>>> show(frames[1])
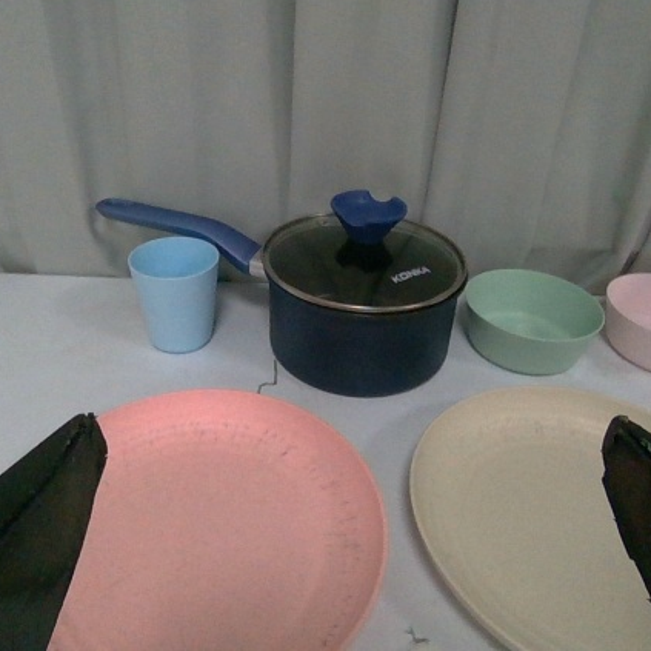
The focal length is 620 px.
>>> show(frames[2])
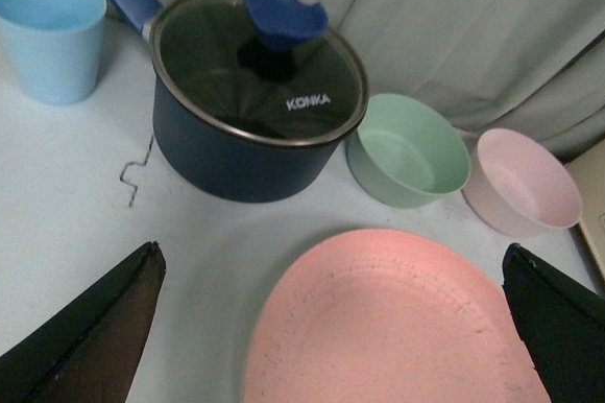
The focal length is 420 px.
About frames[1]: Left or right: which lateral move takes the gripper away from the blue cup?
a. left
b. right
b. right
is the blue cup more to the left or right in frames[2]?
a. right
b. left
b. left
